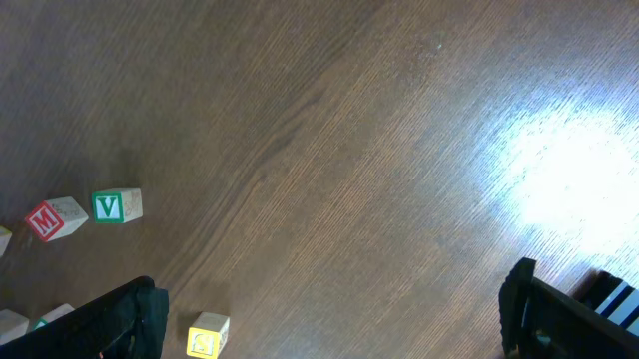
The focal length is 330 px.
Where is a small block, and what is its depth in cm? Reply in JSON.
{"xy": [210, 328], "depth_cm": 31.6}
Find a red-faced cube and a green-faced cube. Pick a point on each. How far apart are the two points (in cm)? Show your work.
Red-faced cube: at (58, 215), depth ~ 31.1 cm
Green-faced cube: at (116, 202), depth ~ 30.4 cm
Difference in the image plane ~ 6.2 cm
Depth difference = 31.1 - 30.4 = 0.7 cm
Straight-line distance = sqrt(difference in the image plane**2 + depth difference**2) = sqrt(6.2**2 + 0.7**2) = 6.2 cm
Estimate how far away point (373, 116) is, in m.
0.306
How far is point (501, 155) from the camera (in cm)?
30.1
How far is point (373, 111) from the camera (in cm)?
30.5
